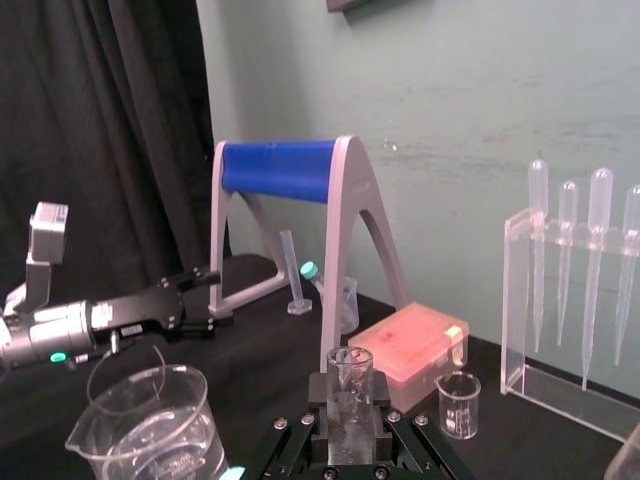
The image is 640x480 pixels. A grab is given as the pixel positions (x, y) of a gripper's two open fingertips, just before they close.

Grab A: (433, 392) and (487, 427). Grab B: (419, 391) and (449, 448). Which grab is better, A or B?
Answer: A

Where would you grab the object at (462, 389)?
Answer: [[426, 405], [492, 411]]

